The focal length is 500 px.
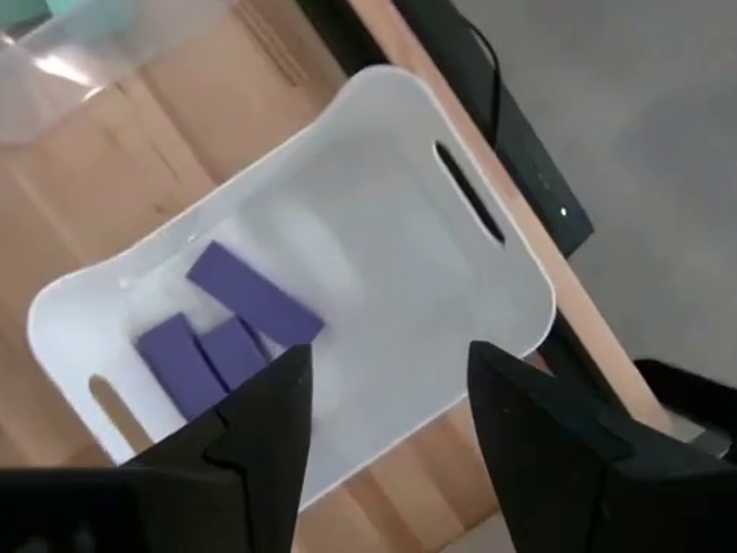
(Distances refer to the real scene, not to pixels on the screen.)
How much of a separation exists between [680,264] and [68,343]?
4.357ft

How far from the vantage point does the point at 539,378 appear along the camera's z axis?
8.6cm

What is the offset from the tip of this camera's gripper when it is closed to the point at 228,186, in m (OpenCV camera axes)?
(-0.071, -0.060, 0.117)

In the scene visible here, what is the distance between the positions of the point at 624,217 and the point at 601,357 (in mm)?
1022

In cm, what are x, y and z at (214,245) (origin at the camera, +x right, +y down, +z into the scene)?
(-8.2, -1.7, 25.9)

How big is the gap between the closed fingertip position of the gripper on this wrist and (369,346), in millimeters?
178

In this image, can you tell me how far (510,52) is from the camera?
112.1 cm

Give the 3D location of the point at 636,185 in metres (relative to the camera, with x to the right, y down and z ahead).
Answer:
(0.625, -0.214, 1.181)

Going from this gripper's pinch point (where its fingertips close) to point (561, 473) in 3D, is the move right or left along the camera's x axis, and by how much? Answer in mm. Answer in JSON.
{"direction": "right", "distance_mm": 20}

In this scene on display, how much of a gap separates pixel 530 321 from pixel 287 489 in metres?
0.169

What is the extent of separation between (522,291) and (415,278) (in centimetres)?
6.9

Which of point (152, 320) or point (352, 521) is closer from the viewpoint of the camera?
point (152, 320)

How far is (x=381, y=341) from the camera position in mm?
287

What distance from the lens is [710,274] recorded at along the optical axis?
121.9cm

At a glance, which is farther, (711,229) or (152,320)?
(711,229)

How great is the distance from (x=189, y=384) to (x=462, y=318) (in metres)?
0.157

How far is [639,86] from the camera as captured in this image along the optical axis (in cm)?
116.9

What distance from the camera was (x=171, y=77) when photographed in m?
0.269

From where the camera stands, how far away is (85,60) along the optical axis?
22.9 cm

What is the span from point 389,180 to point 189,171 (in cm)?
11.2

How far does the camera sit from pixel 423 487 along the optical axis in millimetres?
298

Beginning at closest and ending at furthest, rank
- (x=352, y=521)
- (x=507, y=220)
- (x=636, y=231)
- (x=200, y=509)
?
(x=200, y=509), (x=507, y=220), (x=352, y=521), (x=636, y=231)

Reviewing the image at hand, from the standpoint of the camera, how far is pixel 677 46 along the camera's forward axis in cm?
117.7

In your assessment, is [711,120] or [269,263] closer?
[269,263]

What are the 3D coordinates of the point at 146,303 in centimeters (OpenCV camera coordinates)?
(-12.4, 1.5, 27.1)

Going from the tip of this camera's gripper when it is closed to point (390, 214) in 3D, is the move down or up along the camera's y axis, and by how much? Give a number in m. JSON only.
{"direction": "up", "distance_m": 0.054}

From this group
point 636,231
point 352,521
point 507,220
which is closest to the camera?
point 507,220
